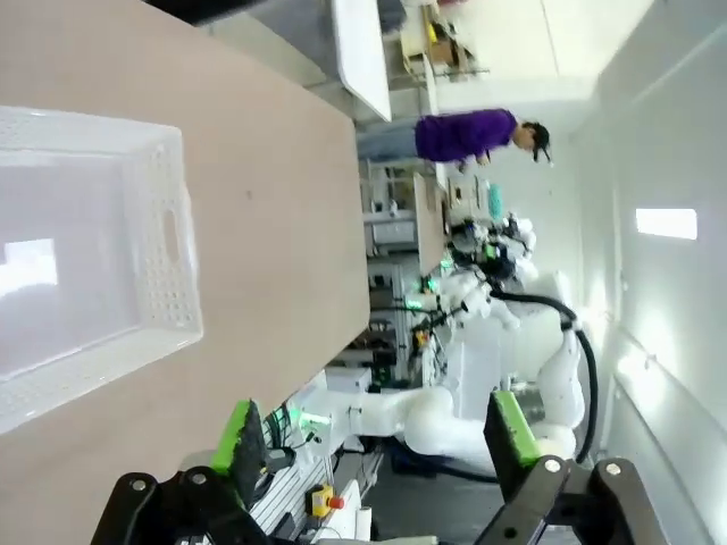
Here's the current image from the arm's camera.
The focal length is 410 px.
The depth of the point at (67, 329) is 0.304 m.
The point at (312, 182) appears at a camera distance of 0.821 m.
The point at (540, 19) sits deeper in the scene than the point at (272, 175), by 2.580 m.
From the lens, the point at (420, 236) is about 2.467 m away.
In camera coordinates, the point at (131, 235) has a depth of 0.382 m.
